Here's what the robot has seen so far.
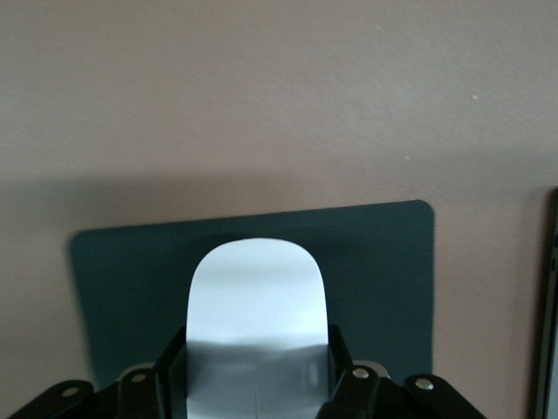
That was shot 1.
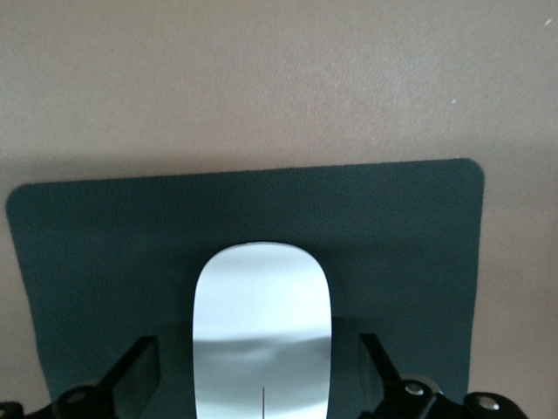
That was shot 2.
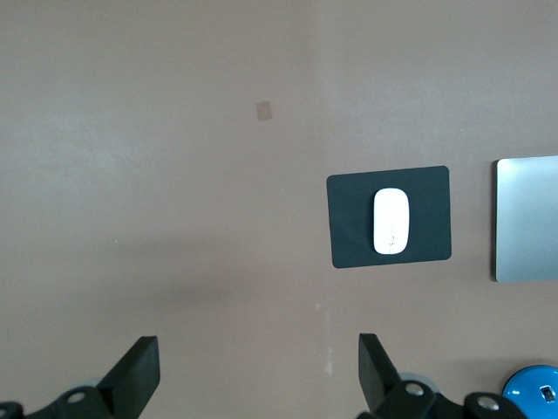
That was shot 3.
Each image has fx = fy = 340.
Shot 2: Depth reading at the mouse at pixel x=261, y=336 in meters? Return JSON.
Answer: {"answer_m": 0.146}
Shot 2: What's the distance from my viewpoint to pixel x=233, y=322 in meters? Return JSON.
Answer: {"answer_m": 0.144}
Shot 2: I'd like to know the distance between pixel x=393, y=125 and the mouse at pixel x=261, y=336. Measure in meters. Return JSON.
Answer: {"answer_m": 0.106}
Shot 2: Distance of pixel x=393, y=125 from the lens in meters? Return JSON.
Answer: {"answer_m": 0.142}
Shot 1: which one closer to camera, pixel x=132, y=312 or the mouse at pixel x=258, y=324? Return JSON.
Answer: {"answer": "mouse at pixel x=258, y=324"}
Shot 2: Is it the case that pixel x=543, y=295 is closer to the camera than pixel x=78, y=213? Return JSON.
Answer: {"answer": false}
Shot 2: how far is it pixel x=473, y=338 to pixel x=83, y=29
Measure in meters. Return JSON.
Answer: {"answer_m": 0.221}
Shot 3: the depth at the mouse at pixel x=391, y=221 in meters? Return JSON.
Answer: {"answer_m": 0.568}
